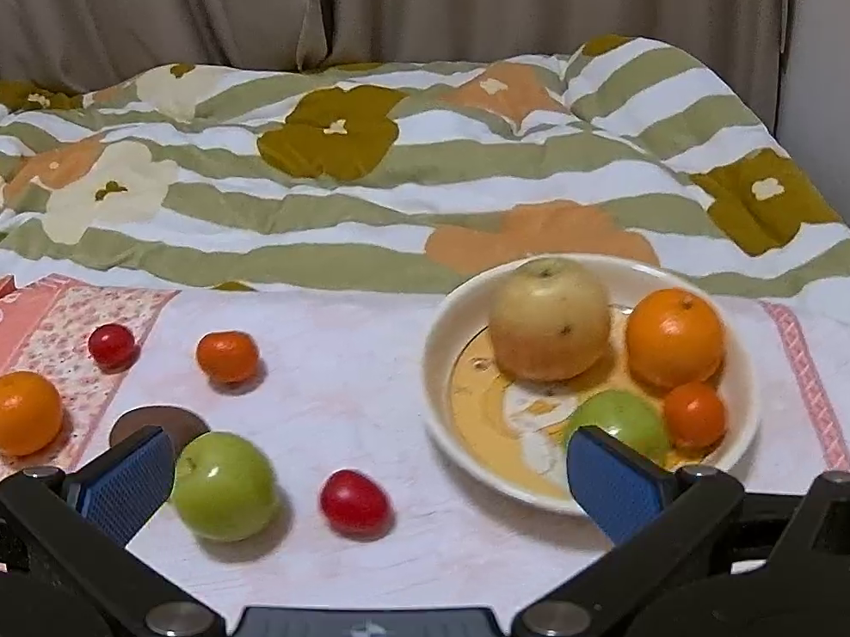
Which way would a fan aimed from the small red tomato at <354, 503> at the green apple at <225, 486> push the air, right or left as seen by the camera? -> left
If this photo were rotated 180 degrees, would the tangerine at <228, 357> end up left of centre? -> no
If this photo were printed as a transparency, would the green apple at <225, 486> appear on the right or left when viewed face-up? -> left
